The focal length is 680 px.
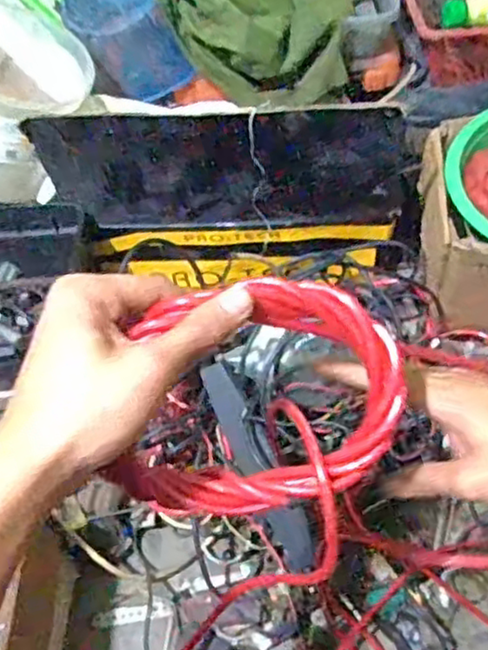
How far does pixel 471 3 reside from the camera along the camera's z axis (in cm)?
82.0

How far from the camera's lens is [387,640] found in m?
0.706

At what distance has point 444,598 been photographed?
2.356 ft

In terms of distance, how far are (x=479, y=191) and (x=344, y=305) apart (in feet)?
1.739

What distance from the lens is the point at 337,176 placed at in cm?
83.6

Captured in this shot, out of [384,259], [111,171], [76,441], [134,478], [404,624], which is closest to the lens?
[76,441]

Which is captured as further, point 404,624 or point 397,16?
point 397,16

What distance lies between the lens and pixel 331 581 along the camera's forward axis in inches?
28.85

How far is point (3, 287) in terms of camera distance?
2.730 feet

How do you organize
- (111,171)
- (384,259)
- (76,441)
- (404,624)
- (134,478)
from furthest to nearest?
1. (384,259)
2. (111,171)
3. (404,624)
4. (134,478)
5. (76,441)

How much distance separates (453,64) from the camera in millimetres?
899

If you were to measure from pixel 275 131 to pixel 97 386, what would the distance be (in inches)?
22.29

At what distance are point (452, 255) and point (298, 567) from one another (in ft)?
1.289

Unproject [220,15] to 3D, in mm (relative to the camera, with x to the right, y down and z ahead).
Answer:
(-27, -359, 804)

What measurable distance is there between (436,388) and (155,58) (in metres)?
0.657

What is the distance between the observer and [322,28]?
2.738ft

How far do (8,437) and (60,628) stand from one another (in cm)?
52.1

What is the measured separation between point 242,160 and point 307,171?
8.1cm

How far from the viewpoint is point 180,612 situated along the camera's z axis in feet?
2.426

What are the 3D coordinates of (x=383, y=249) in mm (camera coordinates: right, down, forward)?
(185, -100, 903)

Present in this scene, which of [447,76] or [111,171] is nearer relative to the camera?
[111,171]

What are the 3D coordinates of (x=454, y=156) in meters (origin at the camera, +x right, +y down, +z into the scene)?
(0.252, -0.201, 0.818)

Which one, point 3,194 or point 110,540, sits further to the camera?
point 3,194
